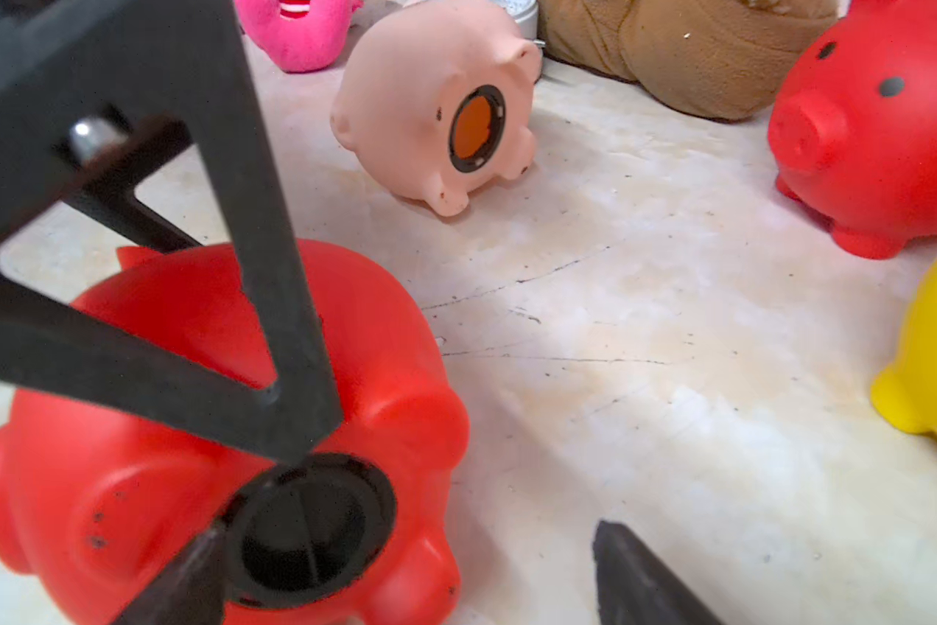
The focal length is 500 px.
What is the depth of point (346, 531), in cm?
11.2
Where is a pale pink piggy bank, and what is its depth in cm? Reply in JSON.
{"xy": [430, 114], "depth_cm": 23.8}
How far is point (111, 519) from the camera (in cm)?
8.8
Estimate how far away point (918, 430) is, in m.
0.18
